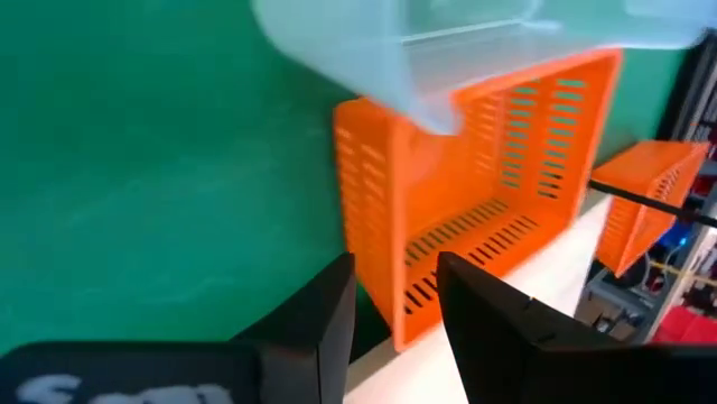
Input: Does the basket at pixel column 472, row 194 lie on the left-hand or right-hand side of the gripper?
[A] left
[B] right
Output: B
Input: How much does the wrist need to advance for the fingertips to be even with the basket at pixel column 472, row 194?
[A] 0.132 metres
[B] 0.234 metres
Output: A
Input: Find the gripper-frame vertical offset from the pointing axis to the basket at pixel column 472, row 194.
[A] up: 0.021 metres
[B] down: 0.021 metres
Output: B
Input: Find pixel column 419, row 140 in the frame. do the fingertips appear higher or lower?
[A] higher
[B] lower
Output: B
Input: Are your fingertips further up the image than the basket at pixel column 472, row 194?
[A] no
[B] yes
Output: A
